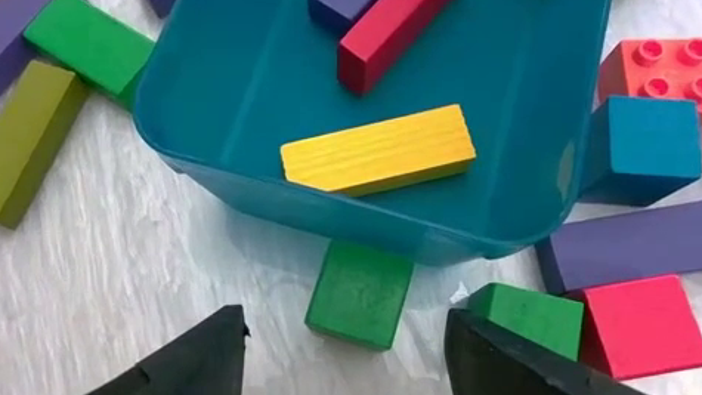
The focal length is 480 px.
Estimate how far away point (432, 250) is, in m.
0.15
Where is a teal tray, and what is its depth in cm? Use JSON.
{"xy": [257, 104], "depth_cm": 21.3}
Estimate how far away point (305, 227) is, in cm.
18.8
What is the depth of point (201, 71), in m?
0.17
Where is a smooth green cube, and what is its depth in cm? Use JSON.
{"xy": [362, 292], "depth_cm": 16.6}
